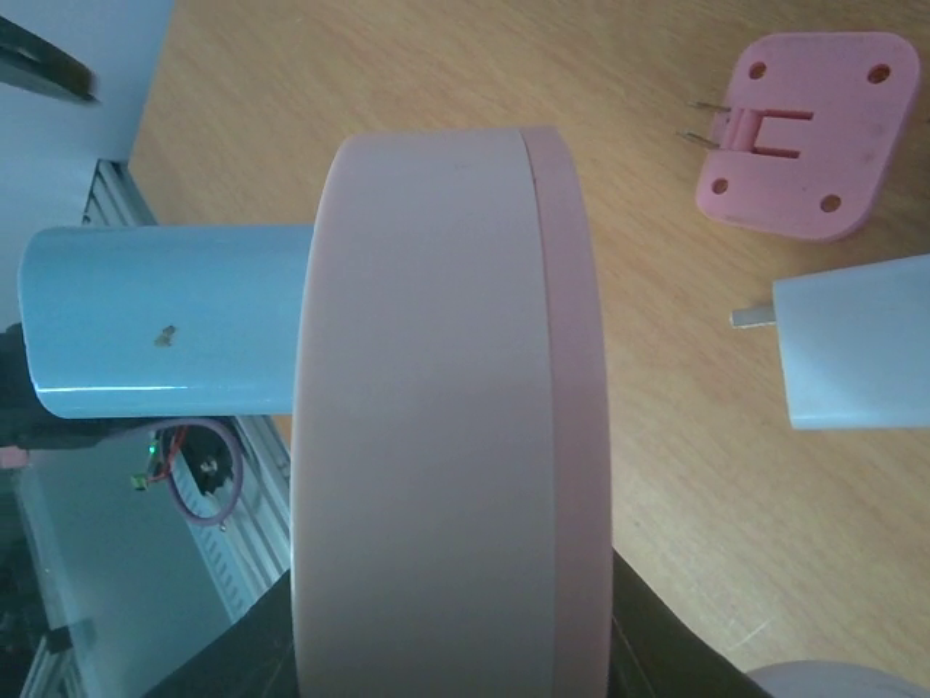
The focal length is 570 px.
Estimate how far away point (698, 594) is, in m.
0.227
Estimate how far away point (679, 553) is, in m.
0.232
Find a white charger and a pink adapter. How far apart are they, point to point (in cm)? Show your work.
White charger: at (853, 326), depth ≈ 16.9 cm
Pink adapter: at (808, 122), depth ≈ 18.6 cm
Gap across the image ≈ 6.8 cm
Depth gap = 18.6 - 16.9 = 1.7 cm
Total distance = √(gap across the image² + depth gap²) = √(6.8² + 1.7²) = 7.0 cm
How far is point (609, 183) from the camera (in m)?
0.248
